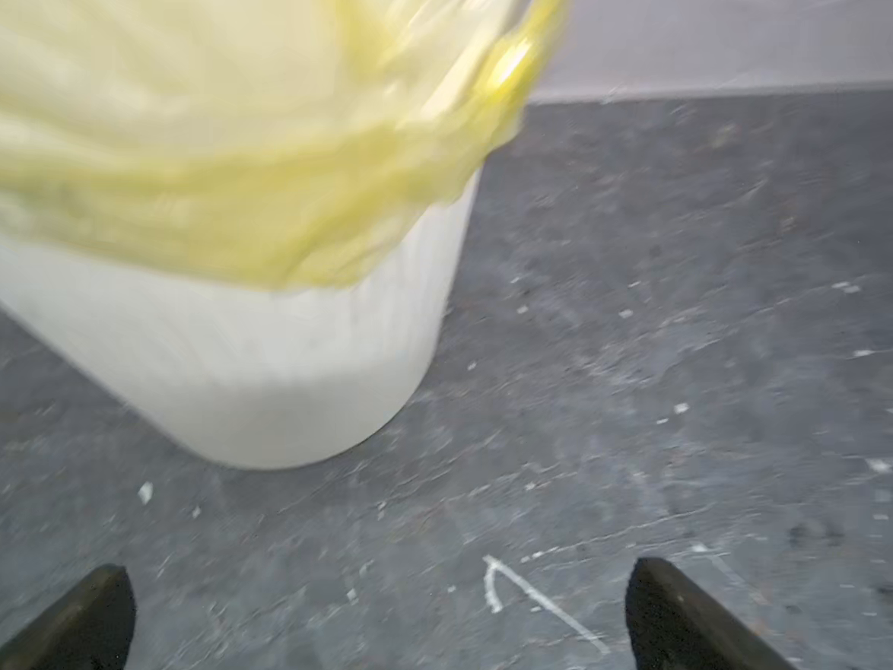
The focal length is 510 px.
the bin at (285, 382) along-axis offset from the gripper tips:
11.2 cm
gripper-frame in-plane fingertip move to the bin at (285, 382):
Left by 3.8 cm, down by 3.0 cm
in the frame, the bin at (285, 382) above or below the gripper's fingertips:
Above
